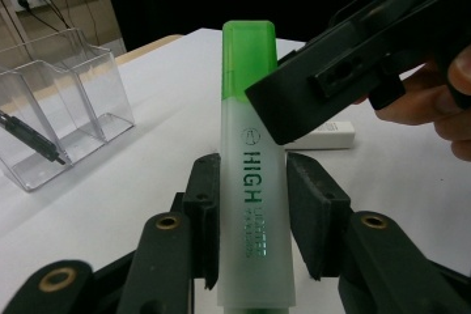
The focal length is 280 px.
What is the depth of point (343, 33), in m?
0.090
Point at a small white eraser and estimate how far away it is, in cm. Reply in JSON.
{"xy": [327, 134], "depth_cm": 24.7}
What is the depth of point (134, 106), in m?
0.361
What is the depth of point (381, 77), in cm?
9.4
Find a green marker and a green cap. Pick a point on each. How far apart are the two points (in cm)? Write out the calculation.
Green marker: at (254, 196), depth: about 8.2 cm
Green cap: at (249, 59), depth: about 9.6 cm
Gap across the image: about 4.5 cm
Depth gap = 9.6 - 8.2 = 1.4 cm
Total distance = sqrt(gap across the image^2 + depth gap^2) = sqrt(4.5^2 + 1.4^2) = 4.7 cm
